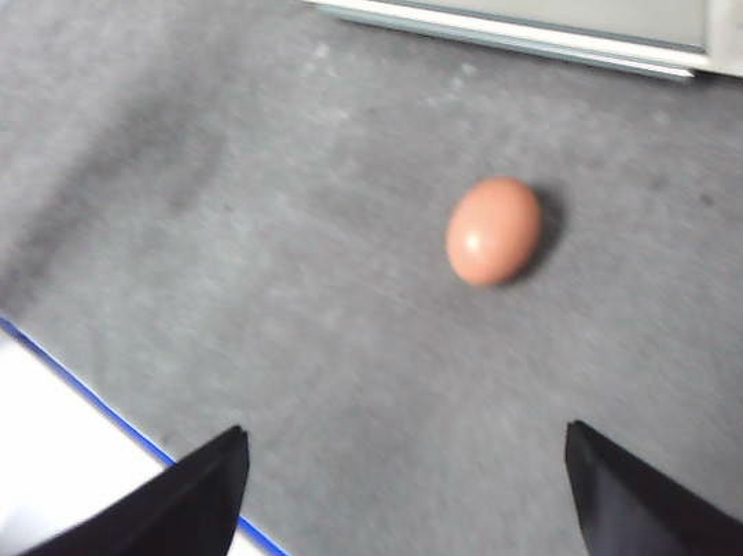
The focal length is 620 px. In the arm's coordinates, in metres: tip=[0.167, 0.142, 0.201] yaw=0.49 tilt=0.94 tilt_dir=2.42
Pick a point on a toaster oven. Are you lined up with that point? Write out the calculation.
Toaster oven: pixel (533, 0)
Spot straight below the gripper: (587, 542)
Offset right in the image: about 0.019 m, after correcting for the viewing angle (in raw pixels, the point is left of the landing spot)
Offset up in the image: about 0.262 m
Image right, in the arm's axes = (cos(yaw), sin(yaw)) = (cos(0.49), sin(0.49)) = (0.882, 0.471)
Image up, in the arm's axes = (-sin(yaw), cos(yaw)) = (-0.471, 0.882)
Move = offset right * image right + offset up * image up = 0.019 * (0.882, 0.471) + 0.262 * (-0.471, 0.882) = (-0.107, 0.240) m
New position = tip + move = (0.167, 0.142) + (-0.107, 0.240) = (0.060, 0.382) m
Distance to move = sqrt((-0.107)^2 + 0.240^2) = 0.263 m
Lined up (within 0.02 m)? 0.263 >= 0.02, so no
